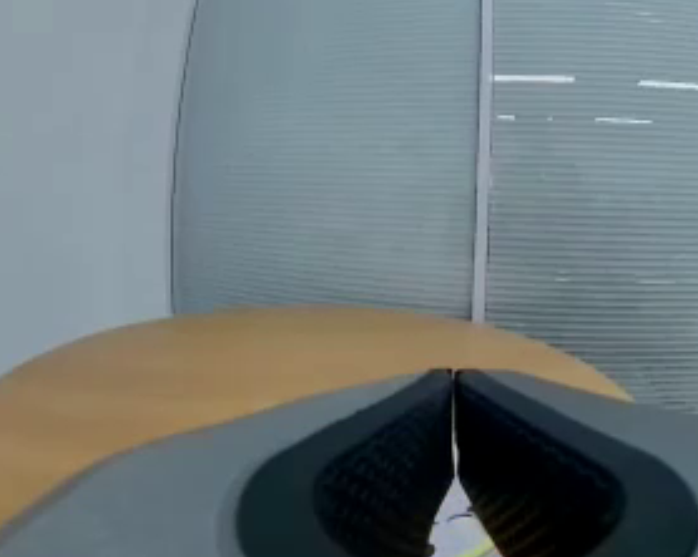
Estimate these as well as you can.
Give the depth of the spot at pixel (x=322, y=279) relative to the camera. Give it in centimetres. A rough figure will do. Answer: 120cm
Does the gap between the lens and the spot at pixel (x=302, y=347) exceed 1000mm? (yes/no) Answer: No
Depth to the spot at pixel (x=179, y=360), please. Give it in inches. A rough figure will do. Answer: 28in
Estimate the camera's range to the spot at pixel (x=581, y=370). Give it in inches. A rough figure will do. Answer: 24in
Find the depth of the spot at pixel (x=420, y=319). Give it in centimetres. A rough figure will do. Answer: 97cm
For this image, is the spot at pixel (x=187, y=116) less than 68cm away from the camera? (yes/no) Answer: No
